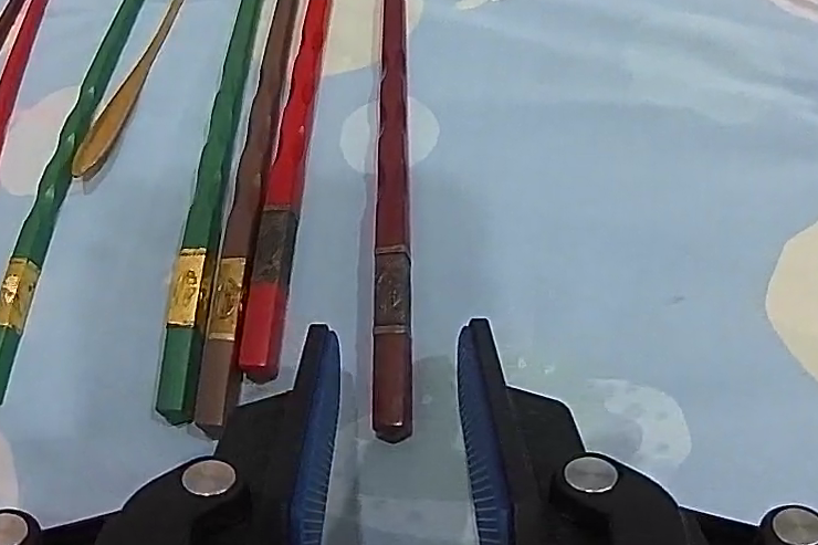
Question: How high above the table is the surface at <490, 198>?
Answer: 0 mm

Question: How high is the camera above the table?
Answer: 132 mm

